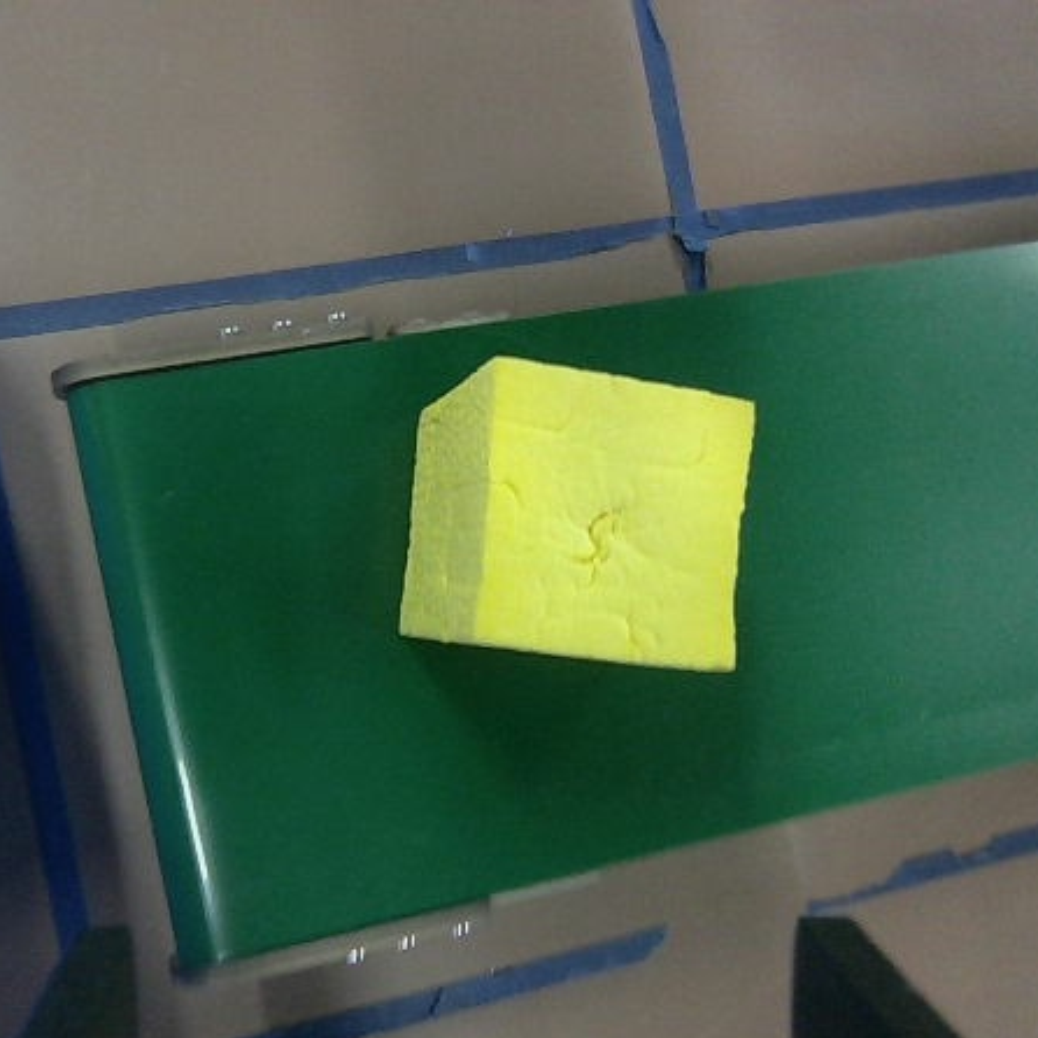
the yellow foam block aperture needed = 0.08 metres
